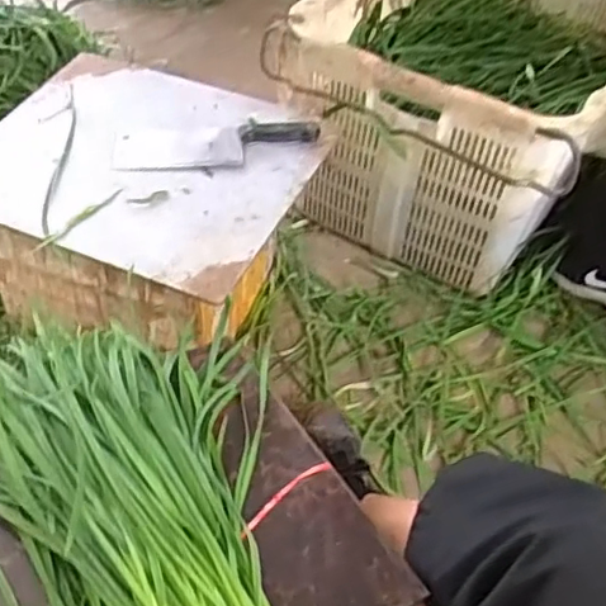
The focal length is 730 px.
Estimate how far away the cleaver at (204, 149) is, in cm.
102.2
